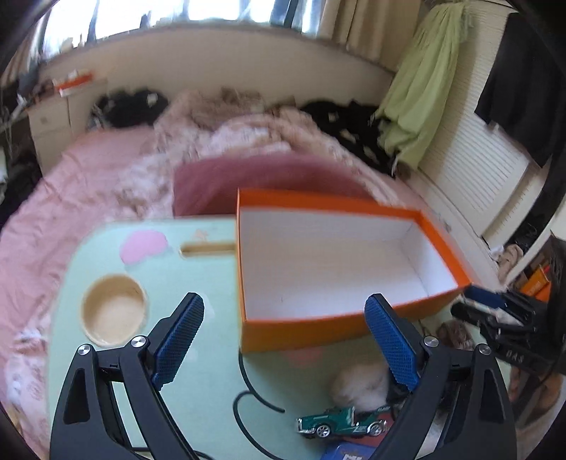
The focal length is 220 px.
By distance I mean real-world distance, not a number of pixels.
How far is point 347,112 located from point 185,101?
90.2 cm

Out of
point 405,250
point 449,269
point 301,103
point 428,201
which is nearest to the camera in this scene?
point 449,269

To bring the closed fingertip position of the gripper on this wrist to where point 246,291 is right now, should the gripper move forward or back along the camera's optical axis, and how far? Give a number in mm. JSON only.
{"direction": "forward", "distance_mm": 59}

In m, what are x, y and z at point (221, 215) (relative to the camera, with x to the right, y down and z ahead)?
(-0.078, -0.028, 0.269)

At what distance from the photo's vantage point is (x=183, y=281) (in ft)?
0.607

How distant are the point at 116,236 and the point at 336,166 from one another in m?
0.341

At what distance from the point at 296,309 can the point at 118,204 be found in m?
0.509

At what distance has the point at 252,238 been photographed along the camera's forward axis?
226mm

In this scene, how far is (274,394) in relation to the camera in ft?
0.430

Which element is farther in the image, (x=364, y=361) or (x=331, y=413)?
(x=364, y=361)

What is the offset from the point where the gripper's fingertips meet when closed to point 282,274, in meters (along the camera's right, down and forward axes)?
(0.000, 0.002, 0.080)

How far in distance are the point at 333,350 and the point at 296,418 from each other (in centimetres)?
6.8

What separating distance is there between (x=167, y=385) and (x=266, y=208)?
0.177 meters

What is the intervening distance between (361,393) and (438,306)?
0.468 feet

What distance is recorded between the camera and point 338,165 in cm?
35.1

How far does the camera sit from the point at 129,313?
148 millimetres

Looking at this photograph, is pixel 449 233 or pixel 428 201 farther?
pixel 428 201

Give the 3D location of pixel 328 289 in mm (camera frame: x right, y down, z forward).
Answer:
(46, 53, 211)

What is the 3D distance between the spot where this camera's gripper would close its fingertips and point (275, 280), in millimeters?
74

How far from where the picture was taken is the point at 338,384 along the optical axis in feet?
0.425

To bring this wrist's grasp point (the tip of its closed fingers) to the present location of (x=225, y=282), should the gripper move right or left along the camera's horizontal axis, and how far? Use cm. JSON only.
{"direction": "left", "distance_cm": 5.3}

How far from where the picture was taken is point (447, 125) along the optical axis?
2.357 feet

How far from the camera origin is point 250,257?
217mm

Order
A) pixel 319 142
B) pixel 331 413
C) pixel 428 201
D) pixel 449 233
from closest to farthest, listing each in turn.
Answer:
pixel 331 413 < pixel 319 142 < pixel 449 233 < pixel 428 201

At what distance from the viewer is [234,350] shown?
152 mm

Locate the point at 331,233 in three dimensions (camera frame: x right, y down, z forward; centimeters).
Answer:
(5.8, -0.4, 25.1)

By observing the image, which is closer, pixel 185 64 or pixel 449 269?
pixel 449 269
